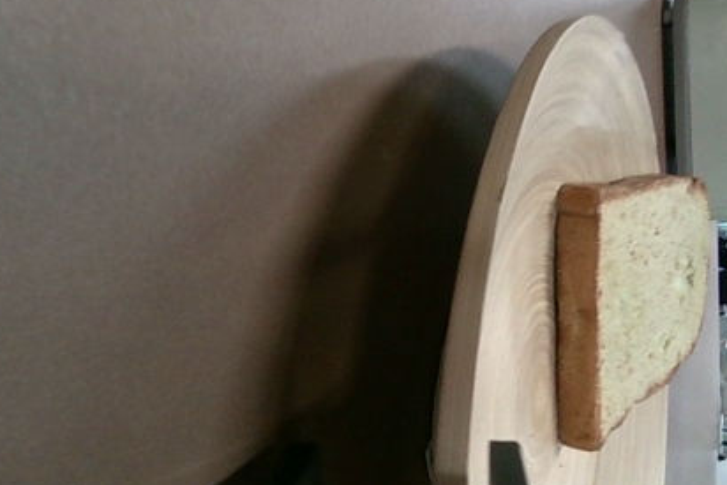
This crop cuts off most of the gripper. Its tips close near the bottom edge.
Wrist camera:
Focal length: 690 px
Along its own axes, the gripper should go toward the bread by 3.4 inches to the right and 1.8 inches up.
Only counting the approach direction, the bread is forward of the fingertip plane by 4.6 inches.
